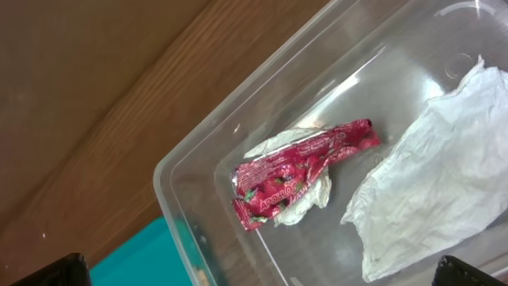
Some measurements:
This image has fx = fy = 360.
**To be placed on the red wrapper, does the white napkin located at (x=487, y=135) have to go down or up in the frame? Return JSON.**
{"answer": "down"}

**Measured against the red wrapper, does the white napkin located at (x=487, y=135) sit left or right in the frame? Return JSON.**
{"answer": "right"}

